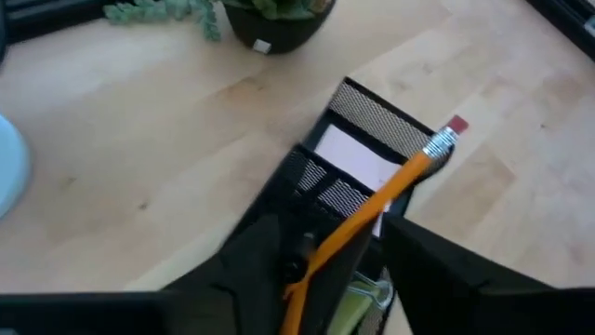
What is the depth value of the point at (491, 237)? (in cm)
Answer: 27.3 cm
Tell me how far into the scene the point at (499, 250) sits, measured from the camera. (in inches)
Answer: 10.6 in
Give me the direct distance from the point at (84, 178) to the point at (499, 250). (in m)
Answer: 0.344 m
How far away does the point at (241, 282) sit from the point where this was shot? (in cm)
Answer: 6.3 cm
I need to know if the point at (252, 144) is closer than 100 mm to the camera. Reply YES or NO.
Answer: NO
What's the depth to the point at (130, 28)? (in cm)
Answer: 26.4 cm
